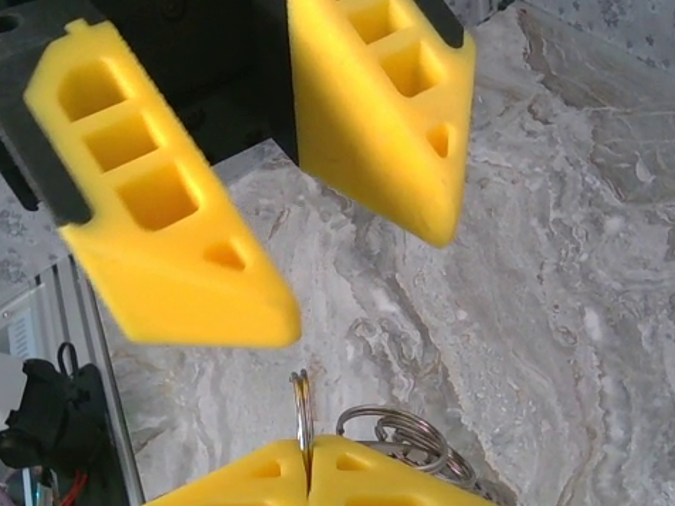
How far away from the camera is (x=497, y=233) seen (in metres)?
0.589

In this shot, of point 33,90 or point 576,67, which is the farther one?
point 576,67

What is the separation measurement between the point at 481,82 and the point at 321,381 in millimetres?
437

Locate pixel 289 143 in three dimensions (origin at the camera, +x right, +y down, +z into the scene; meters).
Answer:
(-0.013, -0.030, 0.154)

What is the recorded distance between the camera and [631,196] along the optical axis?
566 mm

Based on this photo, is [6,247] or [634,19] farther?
[6,247]

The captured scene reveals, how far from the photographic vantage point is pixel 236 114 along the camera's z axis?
0.155 metres

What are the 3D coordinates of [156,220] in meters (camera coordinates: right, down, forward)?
(-0.031, -0.006, 0.094)

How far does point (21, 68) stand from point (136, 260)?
4.0 cm

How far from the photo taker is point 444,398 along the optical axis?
50.6 centimetres

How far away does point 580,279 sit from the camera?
0.532m

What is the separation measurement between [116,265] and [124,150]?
0.022m

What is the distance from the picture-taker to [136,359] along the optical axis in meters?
0.642

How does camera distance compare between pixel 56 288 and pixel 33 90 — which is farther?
pixel 56 288

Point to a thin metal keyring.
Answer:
(299, 406)

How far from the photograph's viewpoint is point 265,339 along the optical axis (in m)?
0.092

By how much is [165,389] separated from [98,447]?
90 millimetres

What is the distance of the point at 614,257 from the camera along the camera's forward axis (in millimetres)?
534
